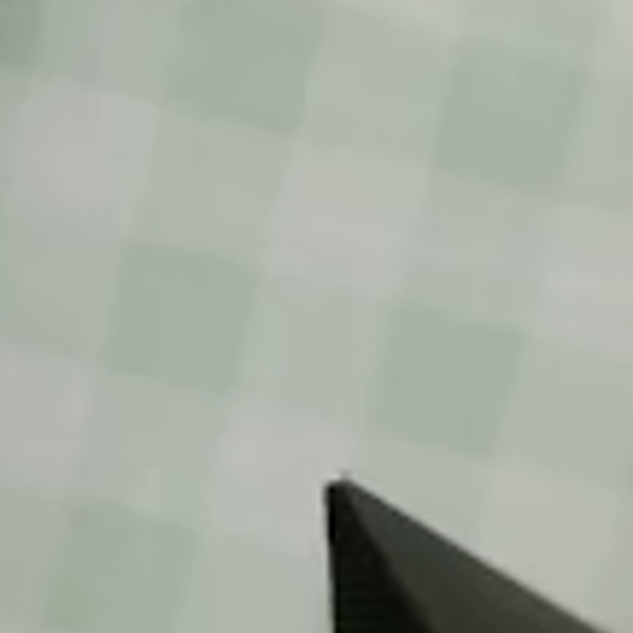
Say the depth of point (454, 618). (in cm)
15.2 centimeters.
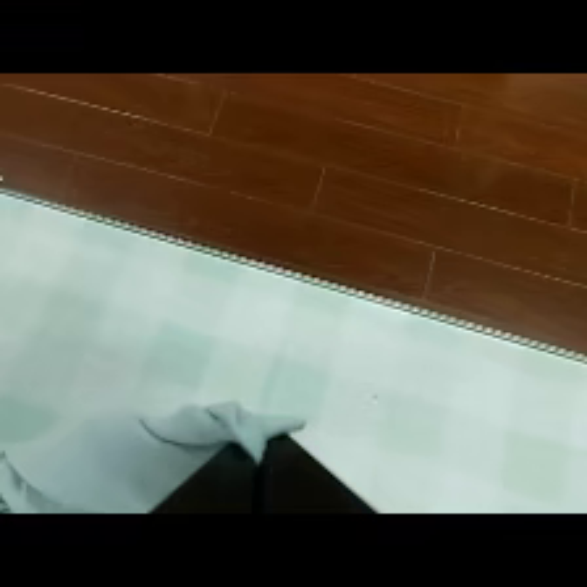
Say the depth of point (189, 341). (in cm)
39.4 centimeters.
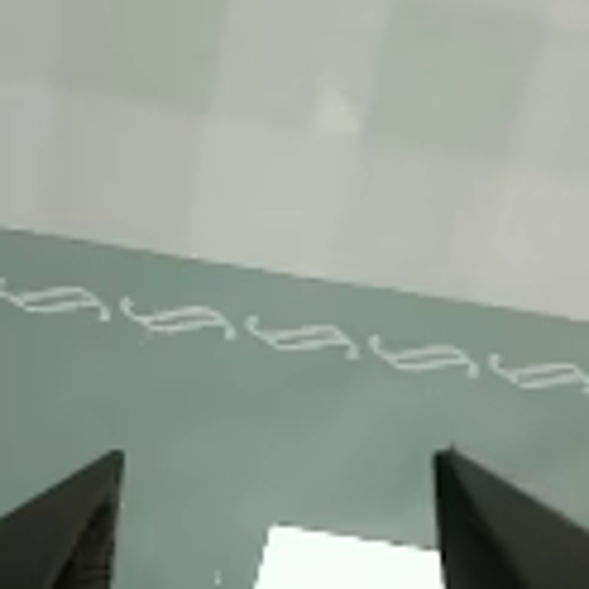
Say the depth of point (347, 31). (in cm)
28.3 centimeters.
